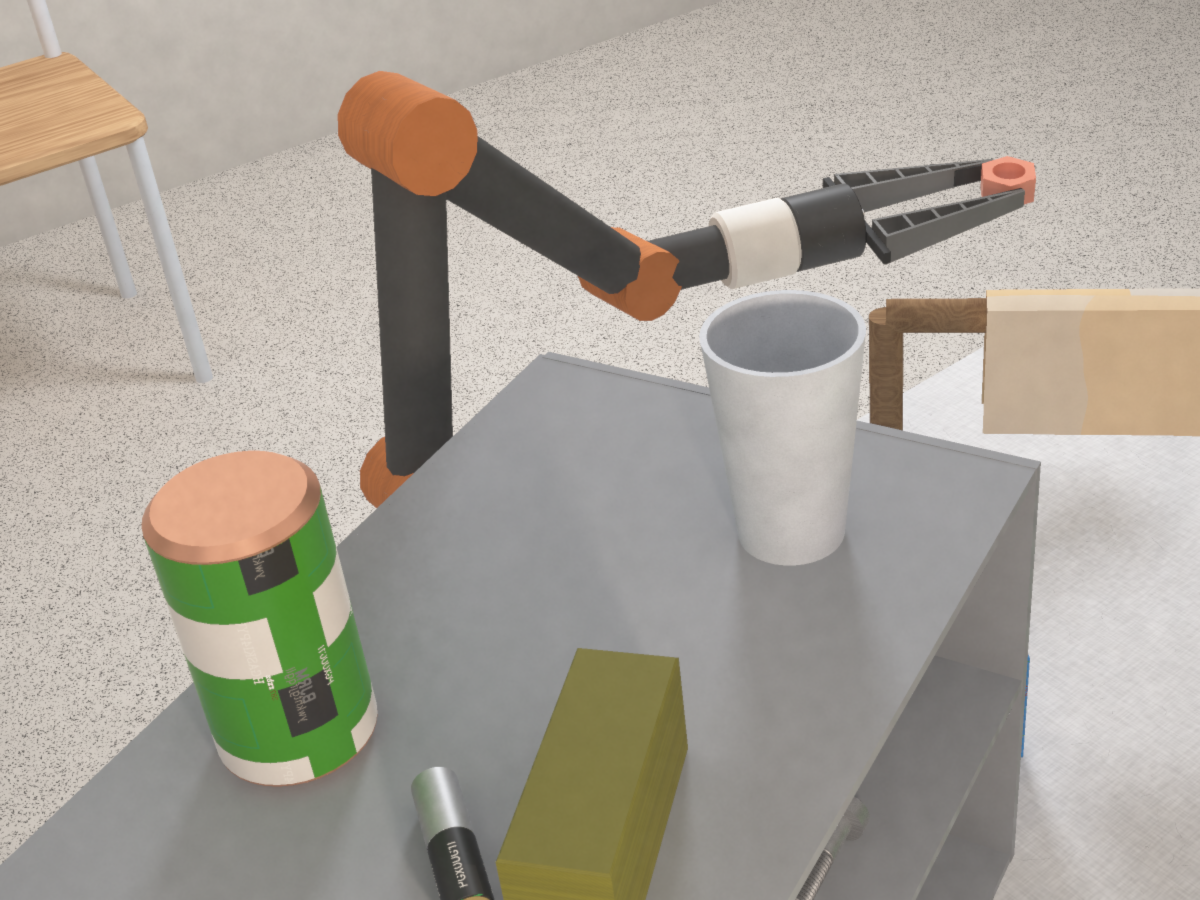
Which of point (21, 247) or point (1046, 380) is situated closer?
point (1046, 380)

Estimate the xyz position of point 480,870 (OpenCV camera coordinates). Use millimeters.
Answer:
(-42, 149, 562)

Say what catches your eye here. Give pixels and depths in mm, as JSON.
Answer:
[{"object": "nut", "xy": [1008, 177], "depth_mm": 1216}, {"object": "battery", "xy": [449, 836], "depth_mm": 572}]

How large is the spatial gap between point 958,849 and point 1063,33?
2.887 metres

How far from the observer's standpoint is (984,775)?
87.3 cm

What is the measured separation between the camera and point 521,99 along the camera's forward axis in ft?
11.333

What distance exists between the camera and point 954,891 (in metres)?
0.882

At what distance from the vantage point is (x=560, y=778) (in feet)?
1.795

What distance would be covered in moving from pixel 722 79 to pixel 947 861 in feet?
8.967

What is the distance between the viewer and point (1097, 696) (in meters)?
1.000

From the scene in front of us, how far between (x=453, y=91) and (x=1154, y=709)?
2.798m

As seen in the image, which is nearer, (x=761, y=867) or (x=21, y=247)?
(x=761, y=867)

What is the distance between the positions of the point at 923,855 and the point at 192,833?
1.097 ft

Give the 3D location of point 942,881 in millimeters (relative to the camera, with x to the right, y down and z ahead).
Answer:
(192, 242, 888)

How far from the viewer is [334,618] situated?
1.962ft

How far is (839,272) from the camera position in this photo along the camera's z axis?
2.692 m

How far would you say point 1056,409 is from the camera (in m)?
0.984

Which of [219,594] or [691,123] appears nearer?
[219,594]
